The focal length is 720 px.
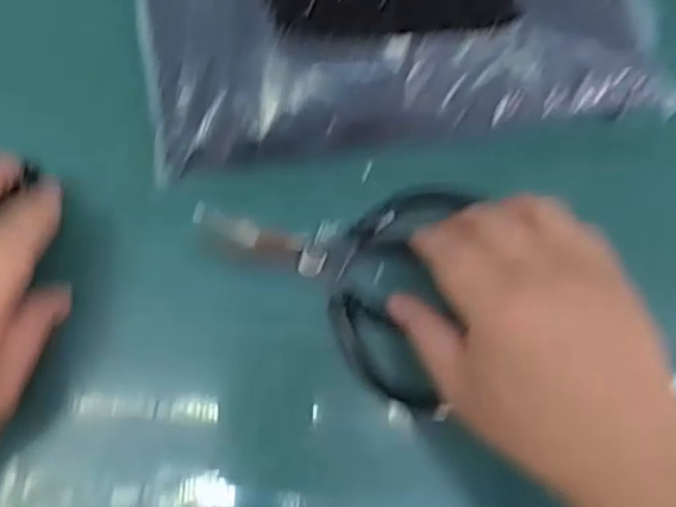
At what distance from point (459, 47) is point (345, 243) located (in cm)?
12.2

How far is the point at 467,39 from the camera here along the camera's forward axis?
1.328ft

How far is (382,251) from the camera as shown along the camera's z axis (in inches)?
16.35

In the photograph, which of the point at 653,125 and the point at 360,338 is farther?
the point at 653,125

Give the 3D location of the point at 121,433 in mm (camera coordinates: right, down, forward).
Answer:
(-116, 96, 375)

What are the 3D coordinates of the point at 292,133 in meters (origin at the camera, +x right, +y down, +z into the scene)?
(-0.027, -0.067, 0.404)

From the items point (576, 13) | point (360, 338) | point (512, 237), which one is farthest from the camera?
point (576, 13)

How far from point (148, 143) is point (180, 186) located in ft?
0.110

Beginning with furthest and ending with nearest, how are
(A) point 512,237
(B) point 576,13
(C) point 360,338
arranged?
(B) point 576,13, (C) point 360,338, (A) point 512,237

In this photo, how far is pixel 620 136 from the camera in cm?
45.1

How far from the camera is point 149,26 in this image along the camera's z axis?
16.22 inches

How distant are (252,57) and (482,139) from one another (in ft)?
0.454

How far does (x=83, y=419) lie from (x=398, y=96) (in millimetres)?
246

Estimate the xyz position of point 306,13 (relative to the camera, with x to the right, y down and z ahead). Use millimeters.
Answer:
(-19, -134, 403)

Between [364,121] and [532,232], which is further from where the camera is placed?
[364,121]

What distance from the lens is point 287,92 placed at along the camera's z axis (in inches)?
15.58

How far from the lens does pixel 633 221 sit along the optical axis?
1.433 feet

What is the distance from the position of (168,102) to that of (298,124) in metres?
0.075

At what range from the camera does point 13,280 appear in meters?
0.306

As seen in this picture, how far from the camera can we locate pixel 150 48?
410mm

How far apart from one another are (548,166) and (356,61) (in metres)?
0.126

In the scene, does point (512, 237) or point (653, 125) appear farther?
point (653, 125)

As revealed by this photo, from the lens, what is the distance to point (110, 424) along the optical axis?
376 millimetres
